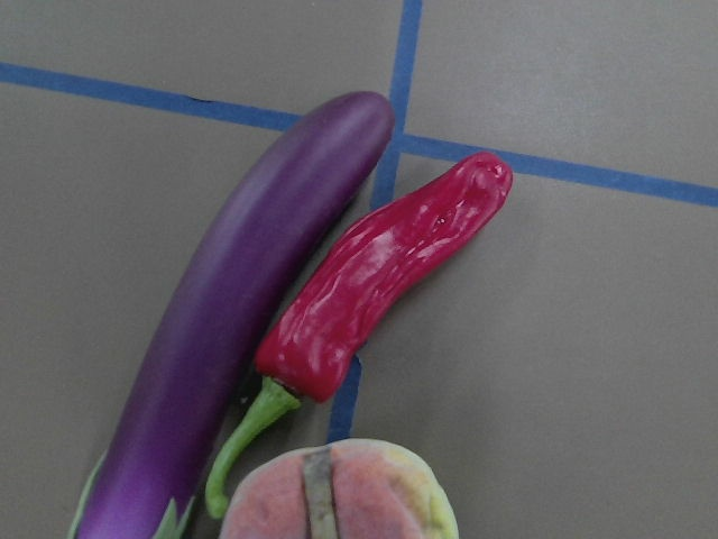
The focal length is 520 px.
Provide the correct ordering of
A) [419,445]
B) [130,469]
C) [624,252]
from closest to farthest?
[130,469]
[419,445]
[624,252]

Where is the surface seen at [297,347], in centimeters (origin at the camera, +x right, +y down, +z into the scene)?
(-2.3, 3.0, 19.1)

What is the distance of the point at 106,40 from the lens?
262 millimetres

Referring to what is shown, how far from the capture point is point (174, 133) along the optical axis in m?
0.25

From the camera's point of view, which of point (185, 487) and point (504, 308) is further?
point (504, 308)

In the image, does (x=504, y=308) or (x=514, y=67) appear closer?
(x=504, y=308)

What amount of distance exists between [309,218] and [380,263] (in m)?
0.03

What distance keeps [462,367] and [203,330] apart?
4.46 inches

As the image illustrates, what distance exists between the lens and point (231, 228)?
20.5 cm

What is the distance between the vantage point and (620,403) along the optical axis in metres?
0.23

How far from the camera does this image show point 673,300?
0.24 meters

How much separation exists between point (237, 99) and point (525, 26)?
0.15m

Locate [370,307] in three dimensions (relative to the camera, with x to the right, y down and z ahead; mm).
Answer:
(4, 15, 201)

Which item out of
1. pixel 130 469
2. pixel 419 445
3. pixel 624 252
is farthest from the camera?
pixel 624 252

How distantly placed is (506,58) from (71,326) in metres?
0.25

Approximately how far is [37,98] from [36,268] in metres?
0.09

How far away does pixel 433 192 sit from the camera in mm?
218

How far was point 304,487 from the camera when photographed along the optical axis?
16.3 cm

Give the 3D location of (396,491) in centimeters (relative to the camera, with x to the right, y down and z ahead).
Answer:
(1.2, 7.0, 16.2)

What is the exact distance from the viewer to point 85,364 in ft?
0.75

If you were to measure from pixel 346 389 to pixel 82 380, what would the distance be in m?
0.12

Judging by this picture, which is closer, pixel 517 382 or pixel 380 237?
pixel 380 237

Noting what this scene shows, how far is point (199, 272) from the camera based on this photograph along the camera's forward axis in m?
0.20
